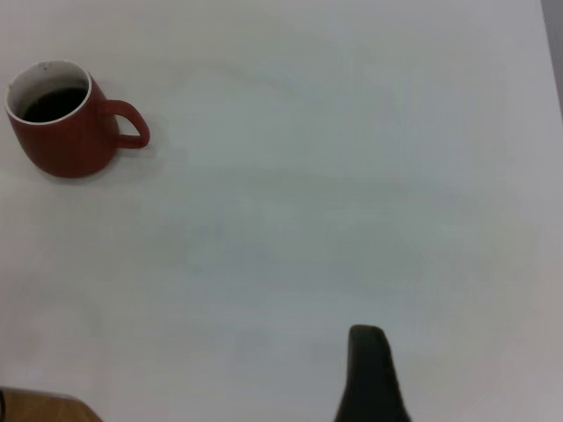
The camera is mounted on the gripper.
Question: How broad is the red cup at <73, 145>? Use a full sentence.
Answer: The physical width of the red cup at <73, 145> comes out to 89 millimetres.

